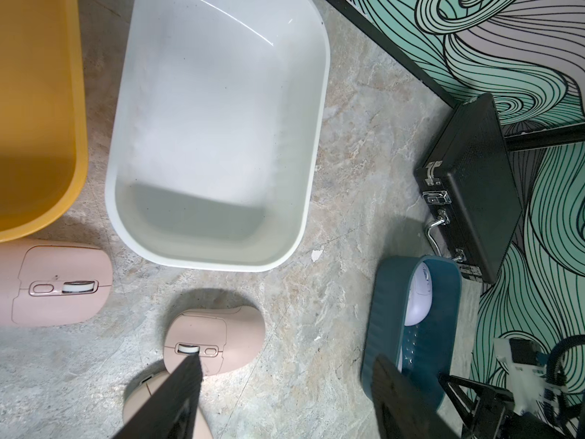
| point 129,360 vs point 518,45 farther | point 518,45 |
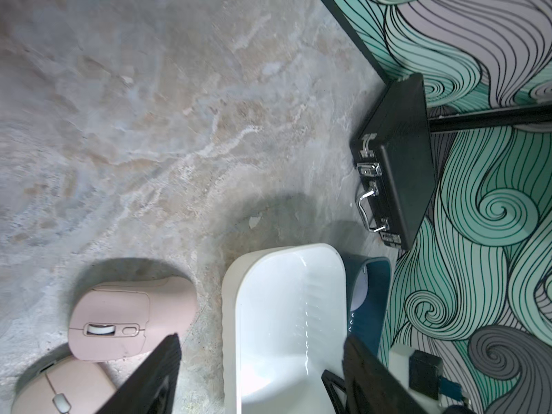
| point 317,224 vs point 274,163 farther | point 317,224 |
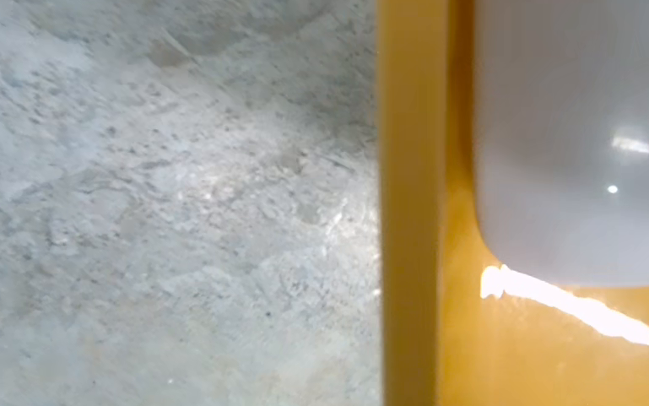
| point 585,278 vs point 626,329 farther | point 626,329 |
